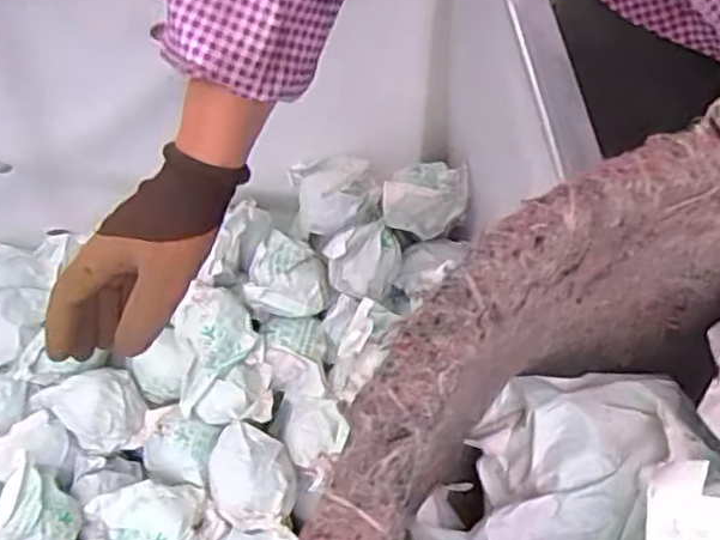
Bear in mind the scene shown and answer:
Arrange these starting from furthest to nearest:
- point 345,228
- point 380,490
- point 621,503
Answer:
point 345,228 > point 621,503 > point 380,490

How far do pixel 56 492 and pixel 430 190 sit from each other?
53.0 cm

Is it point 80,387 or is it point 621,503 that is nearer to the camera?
point 621,503

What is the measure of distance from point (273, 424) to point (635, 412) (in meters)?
0.627

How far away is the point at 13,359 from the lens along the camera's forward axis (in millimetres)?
914

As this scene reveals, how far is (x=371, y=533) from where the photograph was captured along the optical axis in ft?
0.567

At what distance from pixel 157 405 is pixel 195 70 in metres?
0.559

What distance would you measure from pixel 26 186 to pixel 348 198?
462 millimetres

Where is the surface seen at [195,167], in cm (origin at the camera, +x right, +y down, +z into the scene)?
(-11.3, -7.0, 51.0)

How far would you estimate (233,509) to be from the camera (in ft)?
2.639

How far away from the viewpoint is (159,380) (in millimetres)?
900

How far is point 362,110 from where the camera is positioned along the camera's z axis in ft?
3.088

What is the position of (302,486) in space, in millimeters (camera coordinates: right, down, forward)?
(-67, 251, 849)

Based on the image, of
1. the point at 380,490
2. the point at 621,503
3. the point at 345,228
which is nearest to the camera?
the point at 380,490

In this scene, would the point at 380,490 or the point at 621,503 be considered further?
the point at 621,503

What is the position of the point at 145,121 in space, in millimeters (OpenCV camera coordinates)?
(-353, -243, 1227)

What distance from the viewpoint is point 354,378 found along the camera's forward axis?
2.831 ft

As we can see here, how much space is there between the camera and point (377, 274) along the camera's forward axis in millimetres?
870

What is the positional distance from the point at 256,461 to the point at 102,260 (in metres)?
0.387

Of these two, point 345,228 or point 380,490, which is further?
point 345,228

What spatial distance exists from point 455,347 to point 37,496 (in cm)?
73.5

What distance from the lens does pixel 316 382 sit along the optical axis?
875mm

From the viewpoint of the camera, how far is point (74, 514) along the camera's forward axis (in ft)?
2.669
